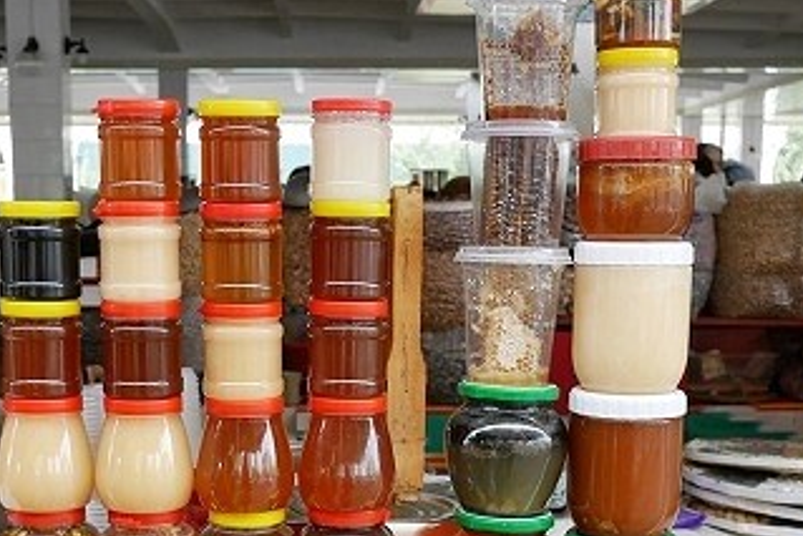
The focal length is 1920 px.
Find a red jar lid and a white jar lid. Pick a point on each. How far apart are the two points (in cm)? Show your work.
Red jar lid: at (638, 149), depth ~ 149.6 cm
White jar lid: at (633, 252), depth ~ 150.1 cm
Offset across the image ~ 8.0 cm
Depth offset = 150.1 - 149.6 = 0.5 cm
Straight-line distance = sqrt(offset across the image**2 + depth offset**2) = sqrt(8.0**2 + 0.5**2) = 8.0 cm
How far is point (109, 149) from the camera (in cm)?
153.6
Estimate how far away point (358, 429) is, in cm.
155.2
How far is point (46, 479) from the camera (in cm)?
153.3
